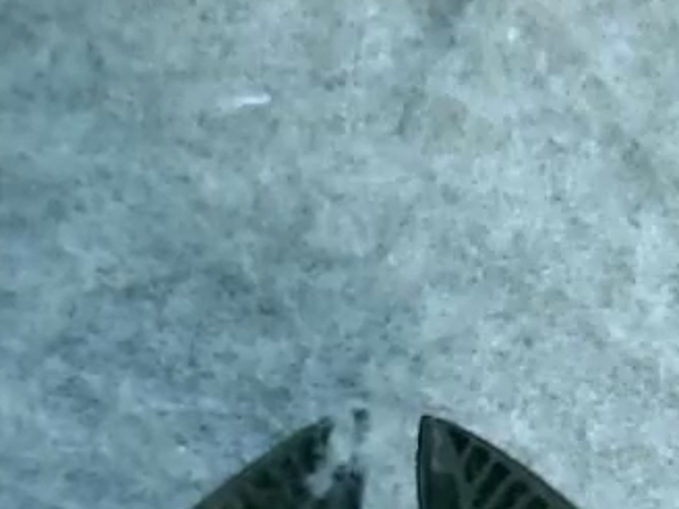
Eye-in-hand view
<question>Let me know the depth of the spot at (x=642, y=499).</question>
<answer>It's about 12.9 centimeters away.</answer>
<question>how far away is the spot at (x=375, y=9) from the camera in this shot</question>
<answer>Around 13.8 centimeters.</answer>
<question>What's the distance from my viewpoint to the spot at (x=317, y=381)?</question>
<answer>It's 13.1 centimeters away.</answer>
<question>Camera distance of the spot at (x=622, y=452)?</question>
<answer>It's about 13.0 centimeters away.</answer>
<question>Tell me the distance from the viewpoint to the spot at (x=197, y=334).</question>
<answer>It's roughly 13.2 centimeters from the lens.</answer>
